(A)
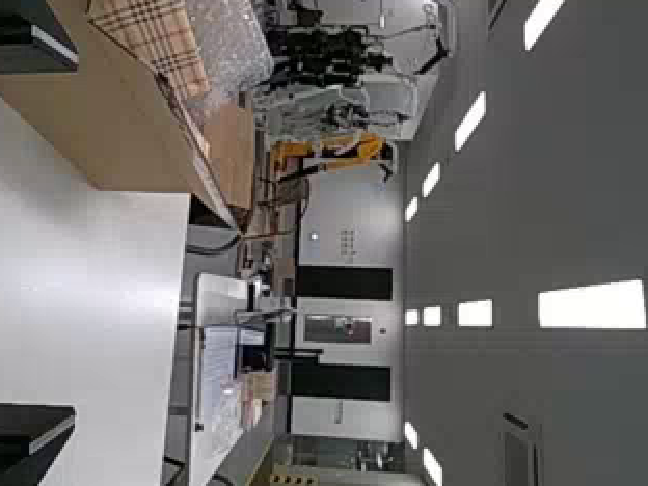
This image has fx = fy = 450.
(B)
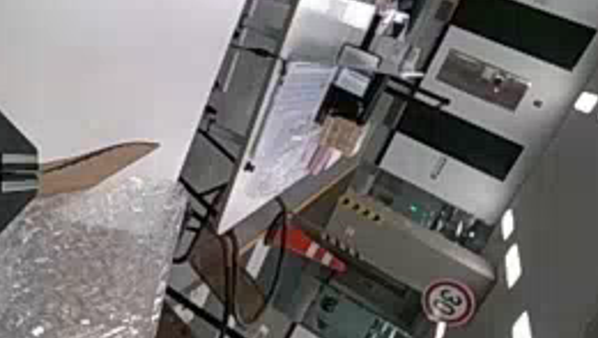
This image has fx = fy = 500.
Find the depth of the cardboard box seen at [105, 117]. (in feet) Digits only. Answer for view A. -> 1.2
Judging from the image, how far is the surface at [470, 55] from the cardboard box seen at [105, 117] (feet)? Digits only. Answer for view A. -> 20.7
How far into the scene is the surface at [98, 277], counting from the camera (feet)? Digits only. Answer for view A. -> 1.6
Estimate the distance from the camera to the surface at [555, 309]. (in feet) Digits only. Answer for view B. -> 16.6
